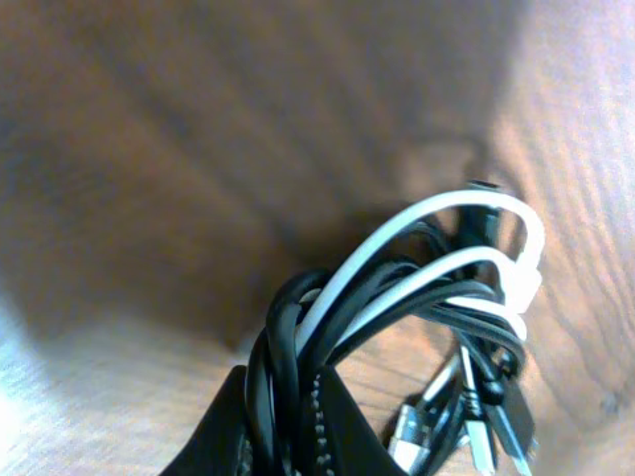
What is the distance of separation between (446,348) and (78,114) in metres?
0.138

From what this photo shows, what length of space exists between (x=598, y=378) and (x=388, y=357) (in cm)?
21.7

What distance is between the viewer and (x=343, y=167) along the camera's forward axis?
0.093 metres

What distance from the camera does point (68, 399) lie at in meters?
0.084

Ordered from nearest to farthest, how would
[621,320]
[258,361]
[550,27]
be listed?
[258,361] → [550,27] → [621,320]

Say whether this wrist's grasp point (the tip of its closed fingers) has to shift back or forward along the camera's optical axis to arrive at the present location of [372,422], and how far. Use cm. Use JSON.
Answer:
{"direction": "forward", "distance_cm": 6.0}

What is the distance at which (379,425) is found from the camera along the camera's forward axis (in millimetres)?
159

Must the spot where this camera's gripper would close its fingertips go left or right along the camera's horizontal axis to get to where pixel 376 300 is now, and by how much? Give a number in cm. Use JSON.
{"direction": "right", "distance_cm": 2.2}

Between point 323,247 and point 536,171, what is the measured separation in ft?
0.243

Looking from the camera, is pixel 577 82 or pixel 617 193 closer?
pixel 577 82

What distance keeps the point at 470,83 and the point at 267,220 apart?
5.7 cm

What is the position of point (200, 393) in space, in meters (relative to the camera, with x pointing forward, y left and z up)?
(0.104, 0.029, -0.038)

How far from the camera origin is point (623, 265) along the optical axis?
0.208 metres

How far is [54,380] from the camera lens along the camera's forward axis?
80mm

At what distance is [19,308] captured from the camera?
0.070m

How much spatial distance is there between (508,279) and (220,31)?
11.6 centimetres

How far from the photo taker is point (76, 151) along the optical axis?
0.209 feet

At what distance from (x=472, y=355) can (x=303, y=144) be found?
10.2cm

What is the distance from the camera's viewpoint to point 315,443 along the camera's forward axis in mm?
62

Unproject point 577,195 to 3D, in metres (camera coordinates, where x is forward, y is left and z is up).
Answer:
(0.153, -0.088, 0.015)

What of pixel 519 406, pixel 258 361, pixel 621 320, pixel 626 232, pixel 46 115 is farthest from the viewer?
pixel 621 320

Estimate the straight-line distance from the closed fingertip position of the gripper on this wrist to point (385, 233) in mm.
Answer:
43

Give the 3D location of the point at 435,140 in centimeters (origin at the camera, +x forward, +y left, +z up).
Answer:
(10.4, -2.8, 2.3)

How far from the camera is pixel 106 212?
7.1 cm

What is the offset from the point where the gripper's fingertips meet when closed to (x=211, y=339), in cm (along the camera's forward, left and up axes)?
(0.2, 1.6, 1.1)

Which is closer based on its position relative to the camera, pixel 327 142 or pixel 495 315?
pixel 327 142

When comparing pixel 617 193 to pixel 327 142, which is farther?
pixel 617 193
